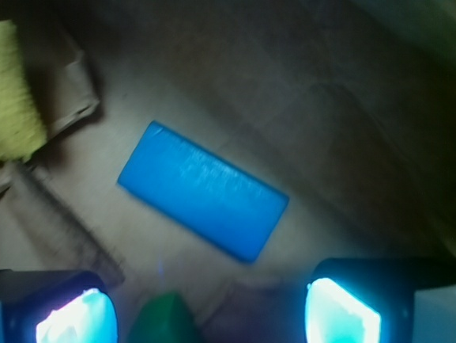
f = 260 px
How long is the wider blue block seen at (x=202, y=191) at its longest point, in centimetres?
around 6.0 centimetres
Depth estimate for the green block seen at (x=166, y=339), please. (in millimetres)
around 78 millimetres
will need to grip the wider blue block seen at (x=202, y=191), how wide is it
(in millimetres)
around 29 millimetres
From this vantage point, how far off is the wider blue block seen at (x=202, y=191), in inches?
around 3.9 inches
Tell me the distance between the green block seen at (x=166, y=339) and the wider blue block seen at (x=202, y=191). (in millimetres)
around 51 millimetres
